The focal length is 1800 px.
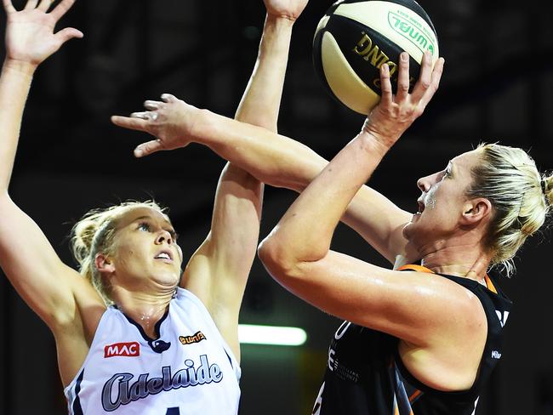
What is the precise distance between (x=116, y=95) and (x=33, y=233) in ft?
28.0

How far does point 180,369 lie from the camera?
193 inches

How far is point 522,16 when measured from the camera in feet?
51.9

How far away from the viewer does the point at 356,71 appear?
443cm

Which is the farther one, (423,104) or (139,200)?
(139,200)

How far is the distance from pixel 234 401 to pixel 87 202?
29.6ft

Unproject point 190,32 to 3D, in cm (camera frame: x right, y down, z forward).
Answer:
(-70, -144, 1480)

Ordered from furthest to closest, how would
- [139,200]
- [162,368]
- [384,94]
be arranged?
[139,200]
[162,368]
[384,94]

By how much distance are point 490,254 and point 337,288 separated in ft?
2.06

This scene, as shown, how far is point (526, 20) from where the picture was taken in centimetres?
1581

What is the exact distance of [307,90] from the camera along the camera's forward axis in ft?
48.8

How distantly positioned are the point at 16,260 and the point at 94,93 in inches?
331

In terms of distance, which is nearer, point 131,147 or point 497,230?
point 497,230

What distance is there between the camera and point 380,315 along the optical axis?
4141 mm

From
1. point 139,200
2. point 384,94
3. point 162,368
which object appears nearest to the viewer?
point 384,94

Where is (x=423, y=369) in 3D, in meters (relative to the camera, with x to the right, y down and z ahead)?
(0.35, 0.38, 4.24)

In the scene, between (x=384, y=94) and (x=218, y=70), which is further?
(x=218, y=70)

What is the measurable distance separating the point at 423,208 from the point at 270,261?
67 centimetres

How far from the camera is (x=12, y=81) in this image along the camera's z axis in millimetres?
5012

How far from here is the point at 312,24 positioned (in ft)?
42.2

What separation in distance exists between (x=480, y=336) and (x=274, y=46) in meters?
1.33

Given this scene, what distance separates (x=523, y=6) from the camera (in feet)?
50.3

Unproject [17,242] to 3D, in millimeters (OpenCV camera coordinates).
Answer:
(-715, 97, 4977)
